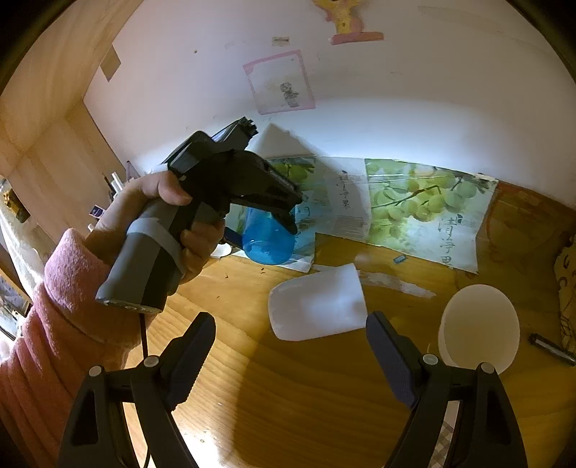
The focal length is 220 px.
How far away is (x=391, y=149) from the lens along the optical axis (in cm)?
19.9

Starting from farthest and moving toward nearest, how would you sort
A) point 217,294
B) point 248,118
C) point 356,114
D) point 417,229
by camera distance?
point 217,294 → point 417,229 → point 248,118 → point 356,114

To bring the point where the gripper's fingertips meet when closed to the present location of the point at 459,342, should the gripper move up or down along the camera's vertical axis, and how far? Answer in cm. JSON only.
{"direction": "down", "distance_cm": 2.4}

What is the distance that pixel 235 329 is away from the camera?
0.846ft

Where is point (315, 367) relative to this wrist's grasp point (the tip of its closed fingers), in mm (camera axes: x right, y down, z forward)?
(23, 78, 75)

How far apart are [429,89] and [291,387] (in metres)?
0.31

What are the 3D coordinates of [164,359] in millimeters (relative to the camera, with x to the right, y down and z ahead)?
(-51, 42, 71)

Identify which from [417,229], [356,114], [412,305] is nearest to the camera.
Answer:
[356,114]

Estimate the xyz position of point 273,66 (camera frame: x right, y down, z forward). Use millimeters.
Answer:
(-18, -195, 169)

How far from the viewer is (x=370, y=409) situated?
0.16m

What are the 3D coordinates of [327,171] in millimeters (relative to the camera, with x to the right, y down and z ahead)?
(45, -103, 260)

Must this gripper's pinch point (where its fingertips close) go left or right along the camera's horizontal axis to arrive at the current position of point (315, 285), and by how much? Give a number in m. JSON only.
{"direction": "right", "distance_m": 0.021}

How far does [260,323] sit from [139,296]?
6.88 inches

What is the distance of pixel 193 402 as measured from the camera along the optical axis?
0.678 ft

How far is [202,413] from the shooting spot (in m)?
0.20

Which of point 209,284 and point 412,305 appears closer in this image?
point 412,305

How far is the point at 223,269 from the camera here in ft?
1.07

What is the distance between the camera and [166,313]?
30.8 centimetres

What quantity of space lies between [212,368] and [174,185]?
212 mm

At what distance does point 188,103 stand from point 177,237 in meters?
0.25

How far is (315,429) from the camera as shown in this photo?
0.535ft

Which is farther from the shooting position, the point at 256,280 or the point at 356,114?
the point at 256,280

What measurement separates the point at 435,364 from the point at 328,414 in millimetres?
151

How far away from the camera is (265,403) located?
19.2 centimetres

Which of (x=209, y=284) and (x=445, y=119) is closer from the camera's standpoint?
(x=445, y=119)

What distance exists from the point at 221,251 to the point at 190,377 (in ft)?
0.88

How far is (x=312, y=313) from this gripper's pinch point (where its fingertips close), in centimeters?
7.0
